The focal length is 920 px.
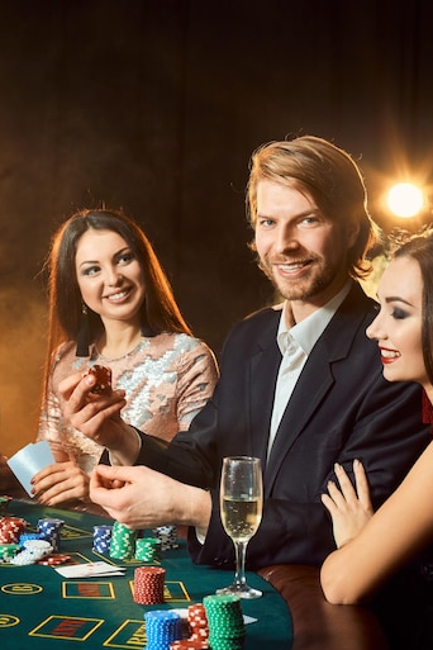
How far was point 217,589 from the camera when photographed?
1783 mm

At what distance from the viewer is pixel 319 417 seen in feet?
7.60

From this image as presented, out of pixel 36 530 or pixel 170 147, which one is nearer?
pixel 36 530

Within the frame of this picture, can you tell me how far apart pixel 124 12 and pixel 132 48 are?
0.26 m

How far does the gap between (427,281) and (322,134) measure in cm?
459

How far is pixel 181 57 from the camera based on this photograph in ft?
21.1

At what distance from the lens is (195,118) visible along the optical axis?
6492 millimetres

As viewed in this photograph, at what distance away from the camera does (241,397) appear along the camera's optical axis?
2.60 m

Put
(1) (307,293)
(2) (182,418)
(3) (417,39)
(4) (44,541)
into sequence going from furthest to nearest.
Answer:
(3) (417,39), (2) (182,418), (1) (307,293), (4) (44,541)

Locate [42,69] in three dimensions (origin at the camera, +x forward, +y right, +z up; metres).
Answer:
(6.34, -1.19, 1.74)

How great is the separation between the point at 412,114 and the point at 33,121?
2.54m

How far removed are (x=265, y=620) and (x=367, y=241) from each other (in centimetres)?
137

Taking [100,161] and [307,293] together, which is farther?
[100,161]

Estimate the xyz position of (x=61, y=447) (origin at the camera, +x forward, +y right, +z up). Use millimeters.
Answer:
(3714, -624, -494)

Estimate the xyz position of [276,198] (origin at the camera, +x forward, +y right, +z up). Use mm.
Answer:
(2612, 170, 357)

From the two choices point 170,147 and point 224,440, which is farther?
point 170,147

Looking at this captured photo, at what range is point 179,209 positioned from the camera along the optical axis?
21.2 ft

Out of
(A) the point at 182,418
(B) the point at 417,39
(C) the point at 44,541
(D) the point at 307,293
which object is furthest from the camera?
(B) the point at 417,39

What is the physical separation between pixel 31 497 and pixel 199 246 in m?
3.80

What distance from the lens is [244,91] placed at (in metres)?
6.50

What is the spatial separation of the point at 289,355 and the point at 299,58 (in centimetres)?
434

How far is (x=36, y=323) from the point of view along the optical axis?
638 centimetres

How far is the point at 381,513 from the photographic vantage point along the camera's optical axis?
175 centimetres
